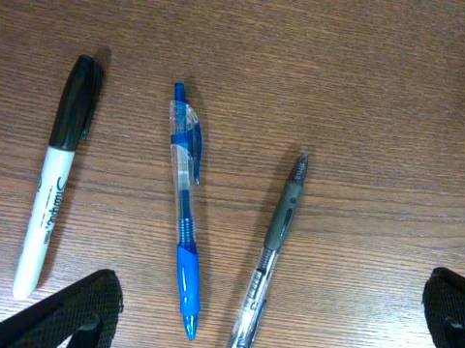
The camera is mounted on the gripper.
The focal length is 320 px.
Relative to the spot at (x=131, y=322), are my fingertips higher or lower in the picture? Higher.
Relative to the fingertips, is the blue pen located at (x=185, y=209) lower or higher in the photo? Higher.
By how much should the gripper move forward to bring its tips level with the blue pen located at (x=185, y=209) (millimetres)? 75 mm.
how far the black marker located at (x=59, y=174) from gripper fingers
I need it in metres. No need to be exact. 0.14 m.
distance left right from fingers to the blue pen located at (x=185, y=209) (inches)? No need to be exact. Left by 2 in.
